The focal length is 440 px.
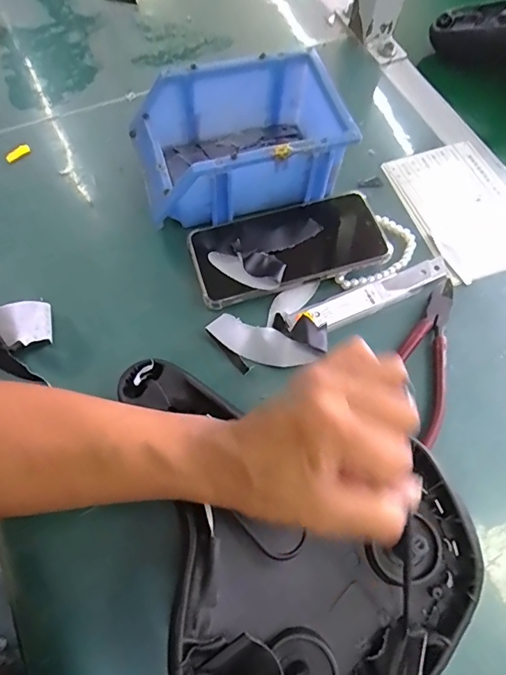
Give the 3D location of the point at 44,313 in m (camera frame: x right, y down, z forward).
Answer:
(-0.162, -0.019, 0.345)

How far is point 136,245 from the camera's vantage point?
0.407 metres

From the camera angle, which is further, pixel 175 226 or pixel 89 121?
pixel 89 121

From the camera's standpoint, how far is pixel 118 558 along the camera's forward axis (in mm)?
314

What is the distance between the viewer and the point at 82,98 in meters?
0.488

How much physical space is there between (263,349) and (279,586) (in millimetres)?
167

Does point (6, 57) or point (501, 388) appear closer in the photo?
point (501, 388)

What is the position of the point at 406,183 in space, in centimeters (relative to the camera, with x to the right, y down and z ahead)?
(15.4, -15.5, 44.3)

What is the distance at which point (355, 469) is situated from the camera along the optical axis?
198 mm

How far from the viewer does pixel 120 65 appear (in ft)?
1.679

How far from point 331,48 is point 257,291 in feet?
1.178

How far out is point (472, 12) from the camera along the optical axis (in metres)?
0.514

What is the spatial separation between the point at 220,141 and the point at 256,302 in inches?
7.43

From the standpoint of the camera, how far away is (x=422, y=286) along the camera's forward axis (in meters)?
0.387

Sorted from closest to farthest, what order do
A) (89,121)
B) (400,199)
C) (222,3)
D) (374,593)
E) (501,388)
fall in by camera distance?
(374,593) < (501,388) < (400,199) < (89,121) < (222,3)

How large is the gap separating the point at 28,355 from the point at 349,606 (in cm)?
28.8

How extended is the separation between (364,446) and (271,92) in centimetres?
37.2

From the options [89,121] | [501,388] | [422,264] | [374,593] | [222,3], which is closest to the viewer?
[374,593]

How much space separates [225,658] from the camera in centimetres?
22.1

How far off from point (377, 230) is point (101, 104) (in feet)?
1.094

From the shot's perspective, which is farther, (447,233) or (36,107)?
(36,107)

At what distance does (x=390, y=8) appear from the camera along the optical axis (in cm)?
50.5

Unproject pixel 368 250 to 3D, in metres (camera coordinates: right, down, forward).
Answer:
(0.100, -0.076, 0.385)
